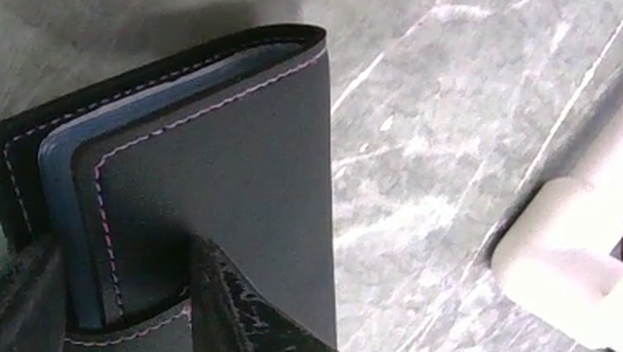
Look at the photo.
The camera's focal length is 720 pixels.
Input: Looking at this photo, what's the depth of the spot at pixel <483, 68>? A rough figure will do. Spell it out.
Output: Twenty-five centimetres
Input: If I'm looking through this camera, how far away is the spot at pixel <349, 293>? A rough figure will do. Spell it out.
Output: Twenty-five centimetres
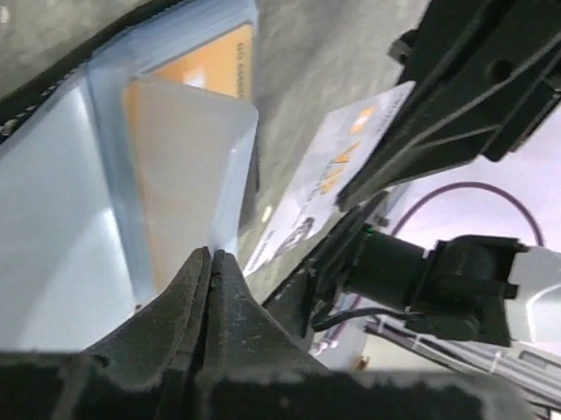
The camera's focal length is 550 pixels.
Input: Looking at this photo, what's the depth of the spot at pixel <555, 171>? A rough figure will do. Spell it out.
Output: Sixty-nine centimetres
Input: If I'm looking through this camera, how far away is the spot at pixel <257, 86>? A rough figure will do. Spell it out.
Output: Twenty-four centimetres
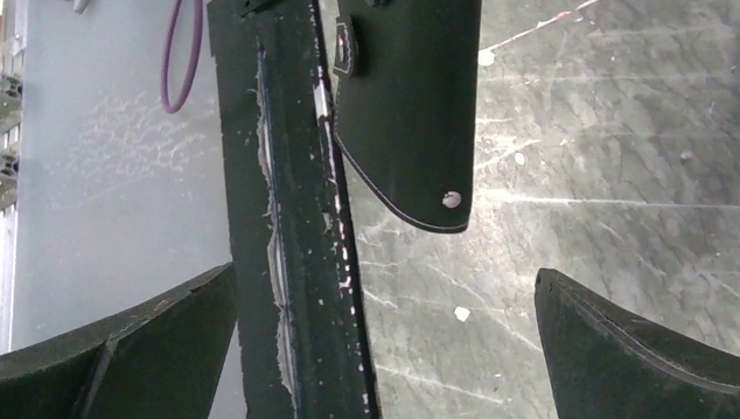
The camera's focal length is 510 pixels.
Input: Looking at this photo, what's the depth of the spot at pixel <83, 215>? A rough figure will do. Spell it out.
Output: Fifty-nine centimetres
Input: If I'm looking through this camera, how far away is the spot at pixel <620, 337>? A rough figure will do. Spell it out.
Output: Nine centimetres
